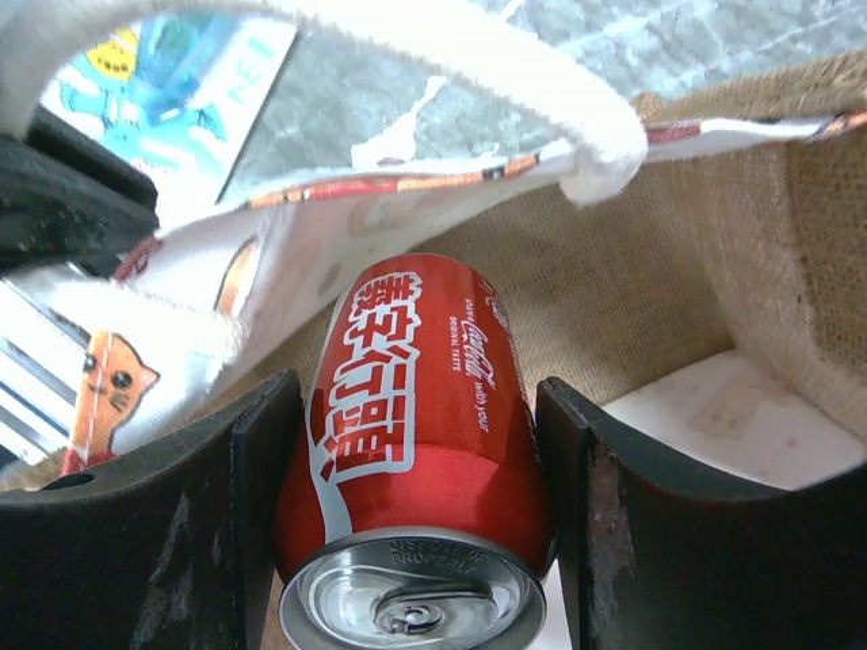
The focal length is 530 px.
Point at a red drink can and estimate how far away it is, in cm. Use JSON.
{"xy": [413, 520], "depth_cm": 9.5}
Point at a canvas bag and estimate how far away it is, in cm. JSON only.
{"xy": [579, 271], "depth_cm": 24.8}
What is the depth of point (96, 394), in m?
0.11
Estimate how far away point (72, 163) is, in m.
0.12
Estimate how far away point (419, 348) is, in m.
0.13
